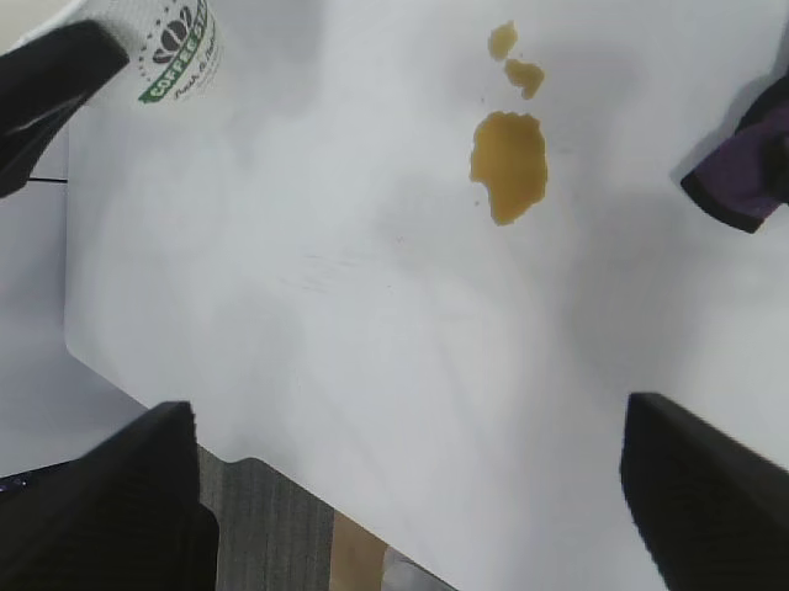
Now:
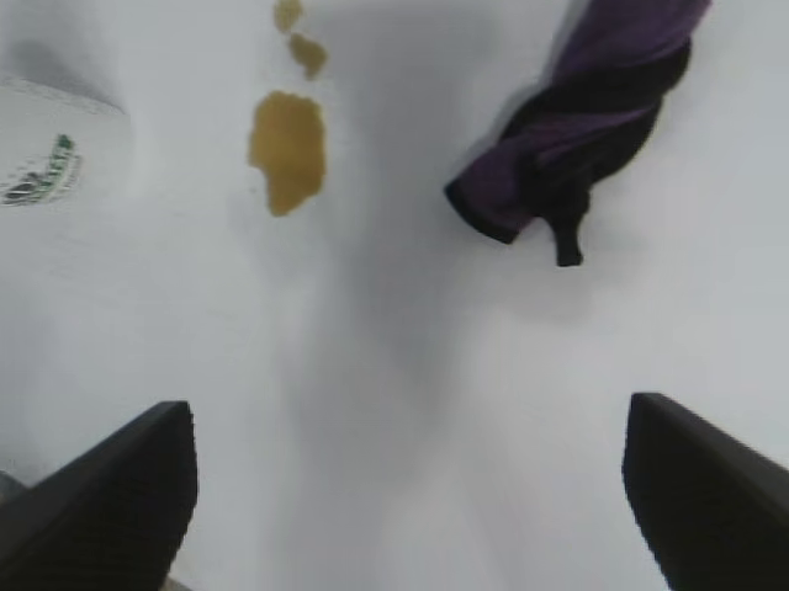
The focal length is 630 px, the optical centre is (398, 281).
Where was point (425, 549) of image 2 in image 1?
hidden
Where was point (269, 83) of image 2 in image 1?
[488, 106]
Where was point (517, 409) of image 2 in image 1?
[766, 400]
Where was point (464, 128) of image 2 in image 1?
[691, 124]
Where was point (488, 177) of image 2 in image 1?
[729, 166]
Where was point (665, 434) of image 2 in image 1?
on the gripper
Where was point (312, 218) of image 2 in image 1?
[534, 224]
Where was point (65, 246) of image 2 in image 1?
[310, 266]
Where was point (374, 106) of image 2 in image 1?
[594, 114]
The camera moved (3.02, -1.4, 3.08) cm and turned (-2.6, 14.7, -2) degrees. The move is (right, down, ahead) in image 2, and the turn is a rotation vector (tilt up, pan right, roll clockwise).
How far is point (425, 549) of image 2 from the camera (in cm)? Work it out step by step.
In image 1: hidden, so can't triangulate
Depth by eye: about 30.2 cm
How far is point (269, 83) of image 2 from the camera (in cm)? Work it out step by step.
In image 1: (488, 106)
Lens distortion: small
Without the rotation = (488, 106) rotated by (2.6, -14.7, 2) degrees = (332, 76)
Disparity in x = 332 - 269 = 63 px
Pixels from centre = 332 - 398 = -66 px
Depth = (focal length * move right - pixels from centre * move ahead) / disparity = (630 * 3.02 - (-66) * 3.08) / 63 = (1902.6 - (-203.28)) / 63 = 2105.88 / 63 = 33.4 cm
